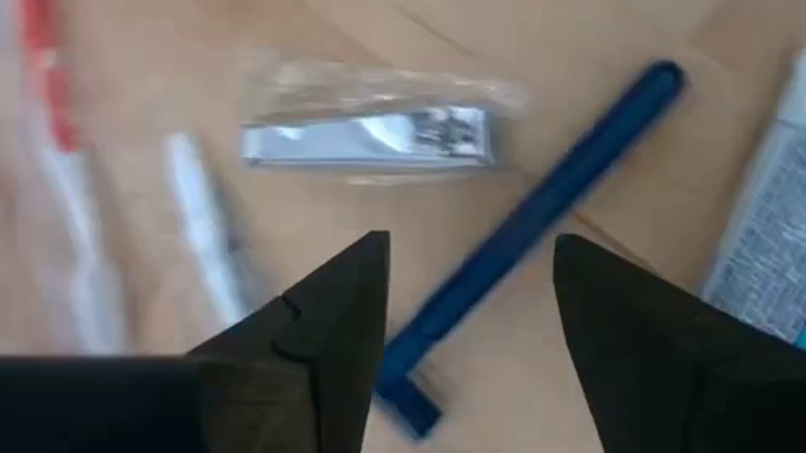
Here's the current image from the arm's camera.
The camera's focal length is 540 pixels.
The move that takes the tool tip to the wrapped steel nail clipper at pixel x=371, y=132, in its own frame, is 2.7 centimetres left, 1.2 centimetres up and 4.1 centimetres forward.
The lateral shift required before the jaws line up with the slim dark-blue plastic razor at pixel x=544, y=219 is 1.6 centimetres right.
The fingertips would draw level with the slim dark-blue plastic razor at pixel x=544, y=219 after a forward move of 1.8 centimetres.
